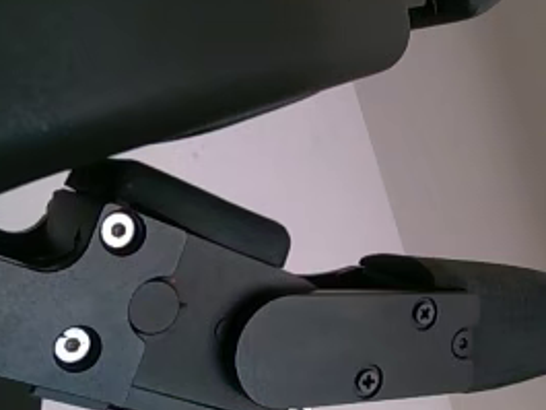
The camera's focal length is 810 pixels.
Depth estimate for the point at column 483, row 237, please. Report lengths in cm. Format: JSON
{"answer_cm": 60.4}
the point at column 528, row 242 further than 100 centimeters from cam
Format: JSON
{"answer": false}
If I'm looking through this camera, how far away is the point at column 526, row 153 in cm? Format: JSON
{"answer_cm": 57.2}
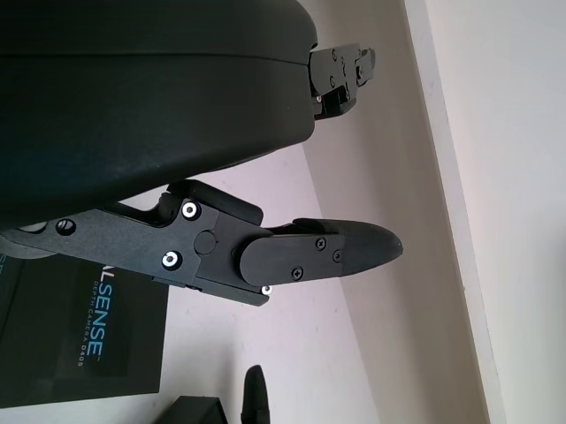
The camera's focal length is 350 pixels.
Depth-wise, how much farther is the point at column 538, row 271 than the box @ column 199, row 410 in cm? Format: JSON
{"answer_cm": 31.2}
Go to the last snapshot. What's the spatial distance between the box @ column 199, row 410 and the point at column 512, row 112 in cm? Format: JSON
{"answer_cm": 53.3}
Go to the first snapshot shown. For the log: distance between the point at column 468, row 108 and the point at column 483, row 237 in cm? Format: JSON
{"answer_cm": 10.0}
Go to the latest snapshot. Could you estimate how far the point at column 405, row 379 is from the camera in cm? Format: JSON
{"answer_cm": 68.2}
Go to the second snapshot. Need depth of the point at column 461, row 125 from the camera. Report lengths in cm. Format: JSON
{"answer_cm": 51.7}
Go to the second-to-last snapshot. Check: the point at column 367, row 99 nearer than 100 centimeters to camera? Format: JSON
{"answer": true}
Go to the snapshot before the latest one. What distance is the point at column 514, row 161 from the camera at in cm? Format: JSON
{"answer_cm": 57.7}
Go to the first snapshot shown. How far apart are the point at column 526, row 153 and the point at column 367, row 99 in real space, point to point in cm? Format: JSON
{"answer_cm": 12.3}
